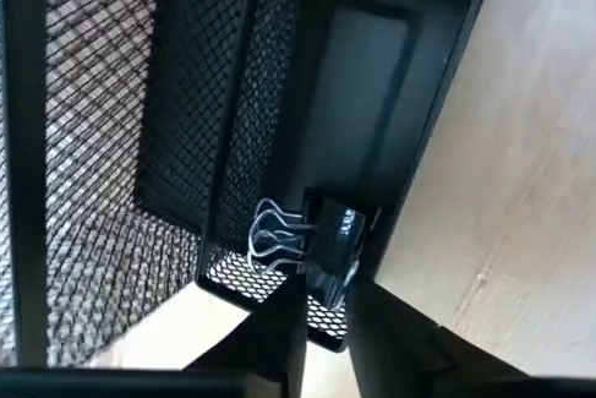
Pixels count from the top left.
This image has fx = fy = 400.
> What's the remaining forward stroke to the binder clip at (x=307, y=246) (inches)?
1.0 inches.
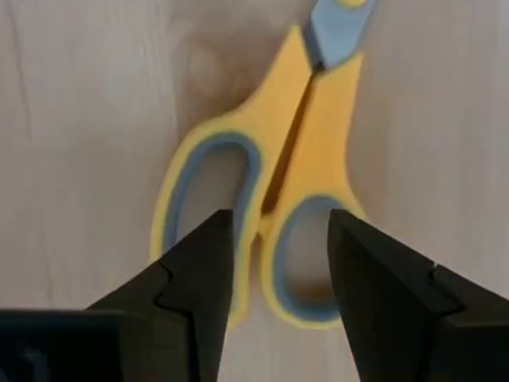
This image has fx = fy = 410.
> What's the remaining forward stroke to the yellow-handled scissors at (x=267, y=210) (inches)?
0.6 inches.
